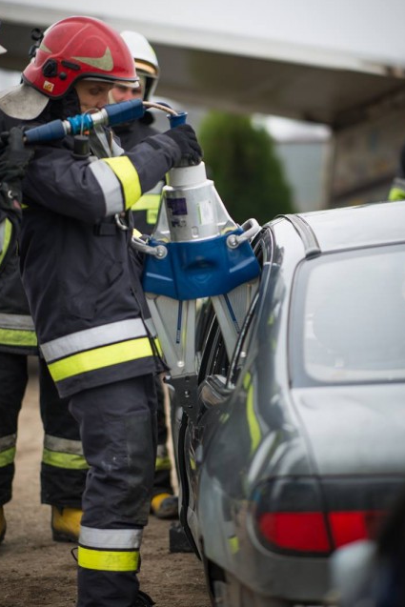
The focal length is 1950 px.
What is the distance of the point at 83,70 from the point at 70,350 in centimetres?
93

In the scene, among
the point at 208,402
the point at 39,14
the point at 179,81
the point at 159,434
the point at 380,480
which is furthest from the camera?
the point at 179,81

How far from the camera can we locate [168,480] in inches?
403

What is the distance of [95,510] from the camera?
244 inches

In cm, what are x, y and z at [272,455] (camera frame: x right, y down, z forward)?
(16, 35, 455)

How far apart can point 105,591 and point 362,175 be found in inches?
843

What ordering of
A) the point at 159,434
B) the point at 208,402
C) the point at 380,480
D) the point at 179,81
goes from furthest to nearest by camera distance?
the point at 179,81 → the point at 159,434 → the point at 208,402 → the point at 380,480

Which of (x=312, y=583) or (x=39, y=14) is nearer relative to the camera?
(x=312, y=583)

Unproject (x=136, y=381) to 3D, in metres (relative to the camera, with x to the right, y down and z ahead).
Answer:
(-0.22, 0.26, 6.40)

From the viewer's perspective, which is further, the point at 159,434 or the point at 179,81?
the point at 179,81

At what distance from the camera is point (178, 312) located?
22.1ft

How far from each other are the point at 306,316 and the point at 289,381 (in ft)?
1.64

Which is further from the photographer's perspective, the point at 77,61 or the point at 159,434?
the point at 159,434

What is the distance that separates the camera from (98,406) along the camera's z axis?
6261 millimetres

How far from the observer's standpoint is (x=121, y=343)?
6.28 metres

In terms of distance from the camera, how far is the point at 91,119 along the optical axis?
6320mm

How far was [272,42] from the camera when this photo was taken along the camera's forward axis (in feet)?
73.4

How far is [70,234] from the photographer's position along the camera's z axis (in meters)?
6.33

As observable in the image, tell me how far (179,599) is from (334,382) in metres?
2.68

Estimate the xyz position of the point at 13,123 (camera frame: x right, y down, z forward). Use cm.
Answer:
(-82, -78, 845)

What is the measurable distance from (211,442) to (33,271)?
1271mm

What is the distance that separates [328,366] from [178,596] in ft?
8.63

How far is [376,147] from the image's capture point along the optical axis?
86.9 feet
